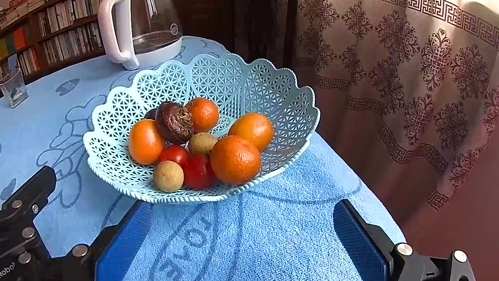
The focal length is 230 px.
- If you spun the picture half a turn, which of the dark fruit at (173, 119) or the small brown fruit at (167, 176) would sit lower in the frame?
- the dark fruit
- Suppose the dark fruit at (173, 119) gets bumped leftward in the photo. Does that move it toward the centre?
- no
